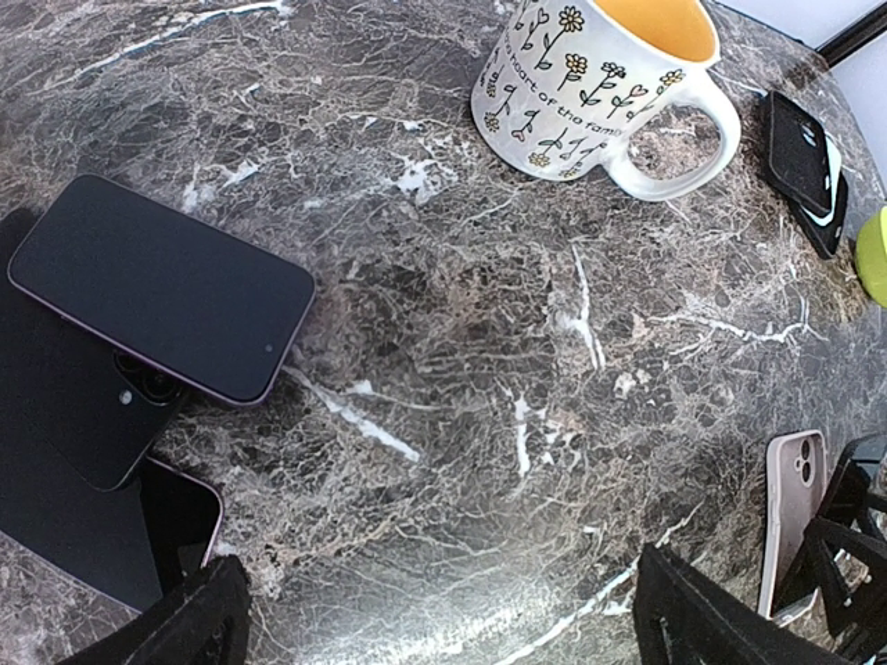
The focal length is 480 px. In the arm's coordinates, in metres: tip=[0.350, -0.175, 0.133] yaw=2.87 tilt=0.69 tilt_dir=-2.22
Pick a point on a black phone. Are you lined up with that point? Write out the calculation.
Black phone: pixel (198, 304)
Where the gripper would land if lowered straight down: (366, 509)
Offset right in the picture ~ -0.076 m
Offset up in the picture ~ 0.088 m
Picture right, in the arm's axes = (cos(yaw), sin(yaw)) = (cos(2.87), sin(2.87)) = (-0.963, 0.268)
Picture up, in the arm's axes = (-sin(yaw), cos(yaw)) = (-0.268, -0.963)
Move = offset right * picture right + offset up * picture up = -0.076 * (-0.963, 0.268) + 0.088 * (-0.268, -0.963) = (0.050, -0.105) m
Target = tip + move = (0.350, -0.175) + (0.050, -0.105) = (0.400, -0.280) m
Length of the move = sqrt(0.050**2 + (-0.105)**2) = 0.116 m
Lined up (within 0.02 m)? 0.116 >= 0.02, so no
